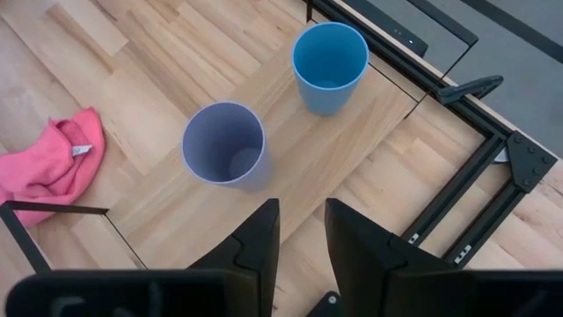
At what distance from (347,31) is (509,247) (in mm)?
345

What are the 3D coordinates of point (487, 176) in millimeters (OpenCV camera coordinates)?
(286, 21, 388)

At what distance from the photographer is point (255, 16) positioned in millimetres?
484

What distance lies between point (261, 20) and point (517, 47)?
1.39 metres

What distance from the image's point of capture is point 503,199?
0.36m

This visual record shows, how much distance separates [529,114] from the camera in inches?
47.53

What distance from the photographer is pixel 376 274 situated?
0.06m

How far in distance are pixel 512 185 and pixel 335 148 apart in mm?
236

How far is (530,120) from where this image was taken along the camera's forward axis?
1201mm

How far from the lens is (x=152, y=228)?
0.37m

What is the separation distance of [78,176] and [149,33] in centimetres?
26.8

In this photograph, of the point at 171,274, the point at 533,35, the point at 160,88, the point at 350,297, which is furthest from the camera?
the point at 533,35

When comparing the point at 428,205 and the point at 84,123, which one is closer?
the point at 428,205

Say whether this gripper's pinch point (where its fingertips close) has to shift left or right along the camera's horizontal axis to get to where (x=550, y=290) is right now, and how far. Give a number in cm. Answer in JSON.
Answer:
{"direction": "right", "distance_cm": 2.4}

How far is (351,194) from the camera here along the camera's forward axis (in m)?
0.40

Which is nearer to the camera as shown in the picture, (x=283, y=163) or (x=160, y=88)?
(x=283, y=163)

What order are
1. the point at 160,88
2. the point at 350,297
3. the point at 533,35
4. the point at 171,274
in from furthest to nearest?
1. the point at 533,35
2. the point at 160,88
3. the point at 350,297
4. the point at 171,274

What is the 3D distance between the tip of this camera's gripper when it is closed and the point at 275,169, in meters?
0.27

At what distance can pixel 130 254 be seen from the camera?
411 millimetres

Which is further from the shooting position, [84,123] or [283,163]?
[84,123]

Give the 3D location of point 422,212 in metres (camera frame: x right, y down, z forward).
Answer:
(0.192, 0.069, 0.381)

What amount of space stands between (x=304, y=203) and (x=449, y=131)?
0.783ft

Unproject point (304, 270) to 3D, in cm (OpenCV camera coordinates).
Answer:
(3.3, 14.7, 38.1)

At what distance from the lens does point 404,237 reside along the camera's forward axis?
1.223 ft

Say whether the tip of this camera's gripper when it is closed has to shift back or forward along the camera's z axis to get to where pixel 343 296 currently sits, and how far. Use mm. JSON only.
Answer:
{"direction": "back", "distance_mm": 23}

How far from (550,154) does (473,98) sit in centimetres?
11.6

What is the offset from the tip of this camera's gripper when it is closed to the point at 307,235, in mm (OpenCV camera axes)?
(27, 84, 282)
